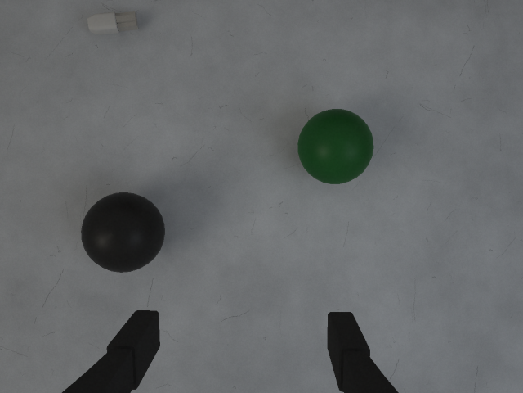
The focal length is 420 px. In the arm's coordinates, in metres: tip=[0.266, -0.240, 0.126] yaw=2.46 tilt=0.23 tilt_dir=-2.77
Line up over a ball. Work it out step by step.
Ball: pixel (122, 232)
Going straight down, the gripper lands at: (232, 275)
Offset right in the picture ≈ -0.072 m
Offset up in the picture ≈ 0.035 m
Picture right, in the arm's axes = (cos(yaw), sin(yaw)) = (cos(2.46), sin(2.46)) = (-0.777, 0.630)
Picture up, in the arm's axes = (-sin(yaw), cos(yaw)) = (-0.630, -0.777)
Move = offset right * picture right + offset up * picture up = -0.072 * (-0.777, 0.630) + 0.035 * (-0.630, -0.777) = (0.034, -0.073) m
Goal = tip + move = (0.266, -0.240) + (0.034, -0.073) = (0.300, -0.313) m
Distance to move = sqrt(0.034^2 + (-0.073)^2) = 0.081 m
Lined up before the move (within 0.02 m)? 0.081 >= 0.02, so no
